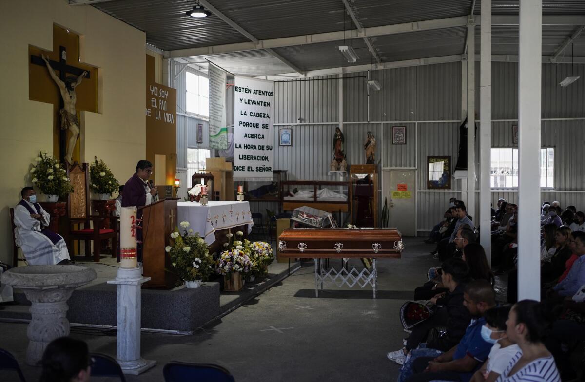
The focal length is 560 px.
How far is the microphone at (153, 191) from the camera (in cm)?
872.7
